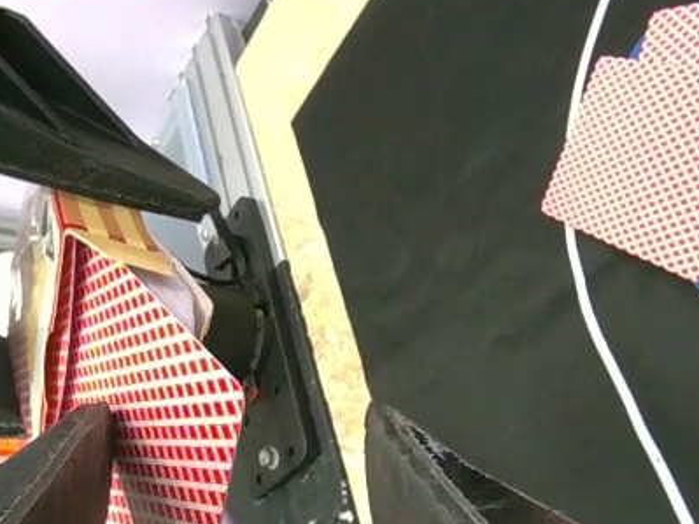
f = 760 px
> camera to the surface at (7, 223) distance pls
74.6 cm.
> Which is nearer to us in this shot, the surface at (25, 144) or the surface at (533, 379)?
The surface at (25, 144).
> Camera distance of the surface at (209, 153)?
60.9 cm.
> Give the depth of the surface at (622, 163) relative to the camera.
29.2 cm.
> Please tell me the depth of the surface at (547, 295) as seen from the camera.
31.8 cm.
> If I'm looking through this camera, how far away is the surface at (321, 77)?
49.0 cm.
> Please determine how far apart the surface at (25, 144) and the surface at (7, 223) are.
65.0 cm.
